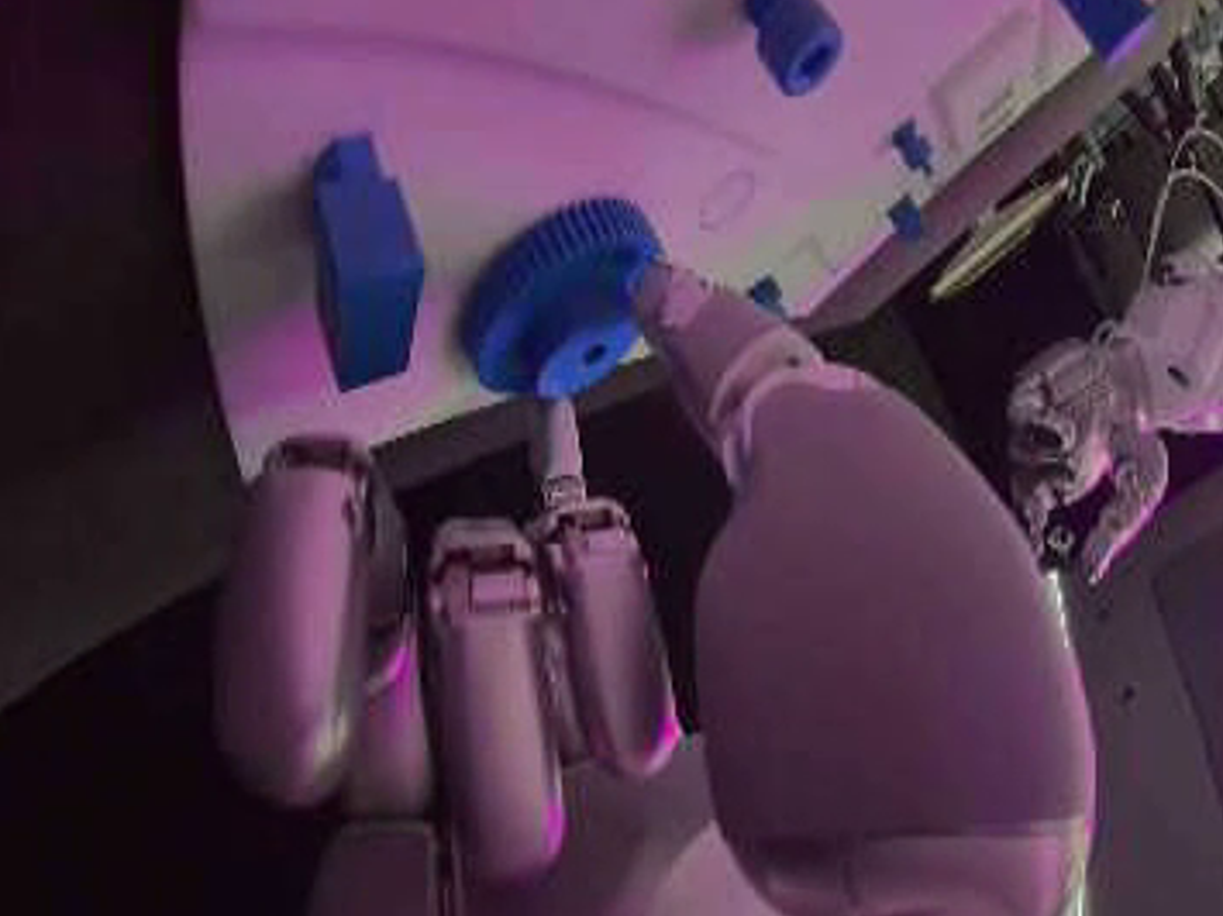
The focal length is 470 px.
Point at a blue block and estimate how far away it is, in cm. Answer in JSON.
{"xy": [366, 259], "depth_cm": 5.1}
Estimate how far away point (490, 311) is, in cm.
10.7
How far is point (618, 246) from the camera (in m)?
0.112
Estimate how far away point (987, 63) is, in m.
0.143
